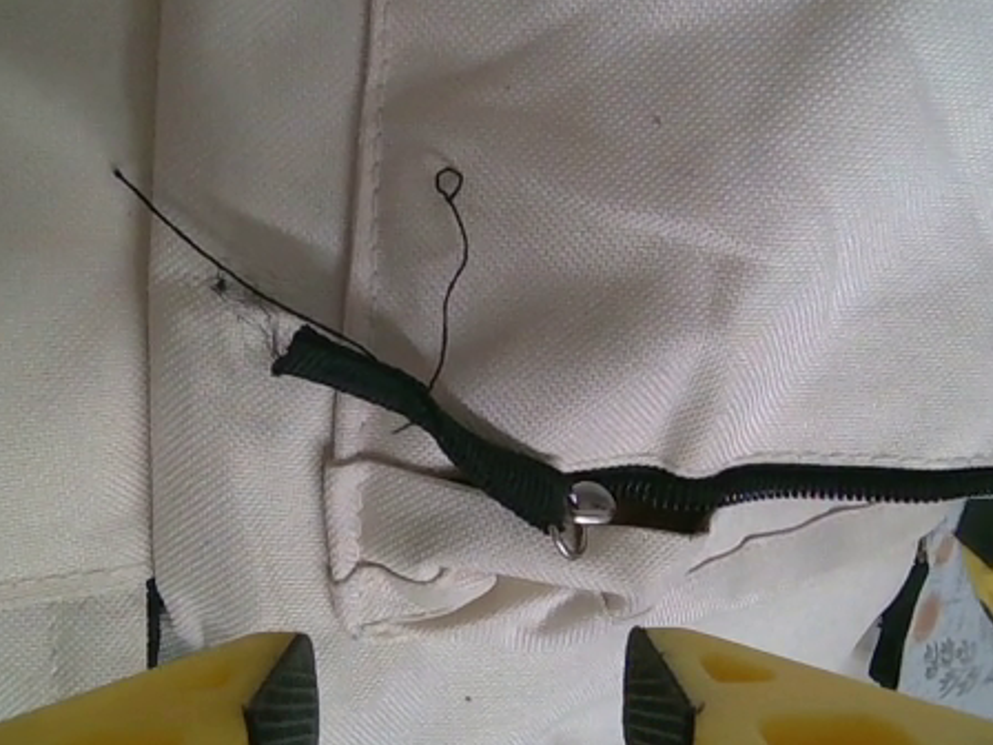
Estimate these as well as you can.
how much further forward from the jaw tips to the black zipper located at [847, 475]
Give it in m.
0.065
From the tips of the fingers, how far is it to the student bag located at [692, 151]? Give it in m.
0.090
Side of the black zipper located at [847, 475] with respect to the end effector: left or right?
right
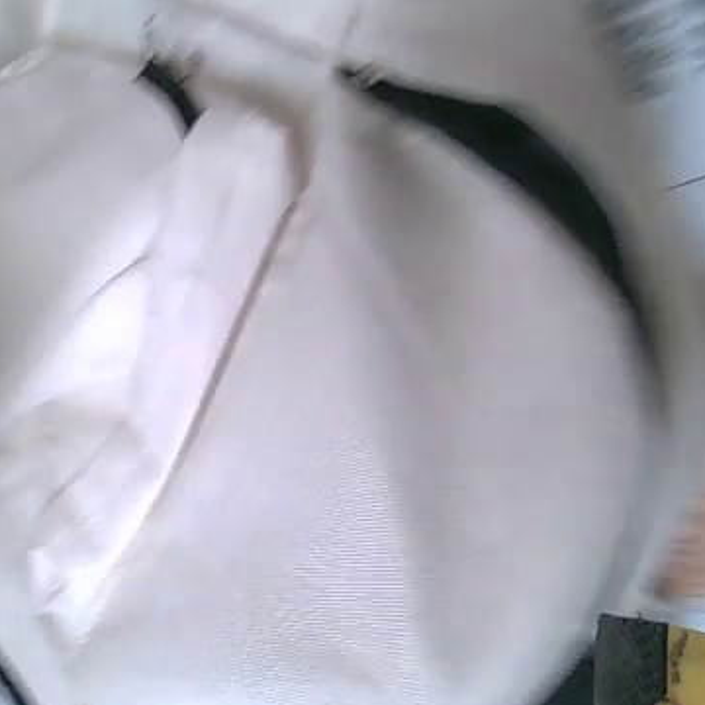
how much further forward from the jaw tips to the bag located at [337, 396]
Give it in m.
0.134
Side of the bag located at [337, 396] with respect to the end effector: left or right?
right
